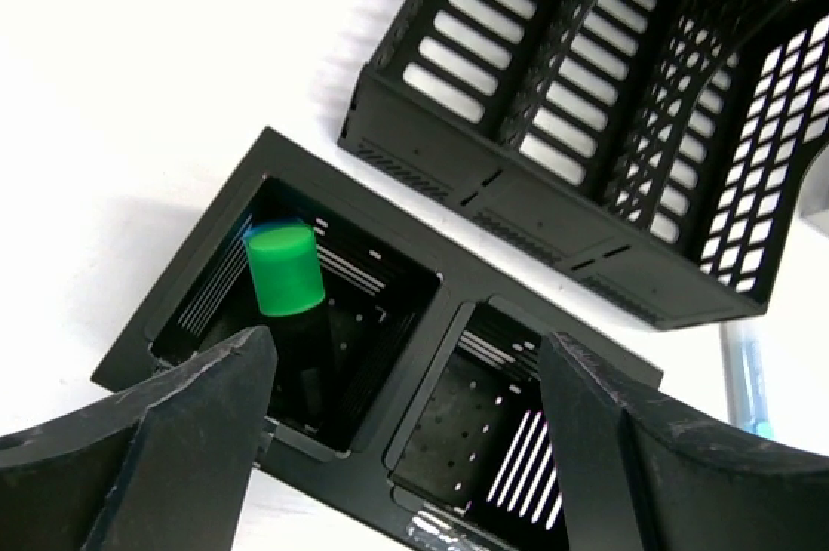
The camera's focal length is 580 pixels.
(1) Is the organizer at x=619, y=91 a place that the green highlighter at x=279, y=249 reaches by moving closer to the camera or farther from the camera?
A. closer
B. farther
Solution: B
(2) The green highlighter at x=279, y=249 is where the organizer at x=619, y=91 has to end up. Which way does it move, left or right?
A. left
B. right
Solution: A
(3) On screen, must the green highlighter at x=279, y=249 move down or up to reach the organizer at x=619, y=91?
A. up
B. down
Solution: A
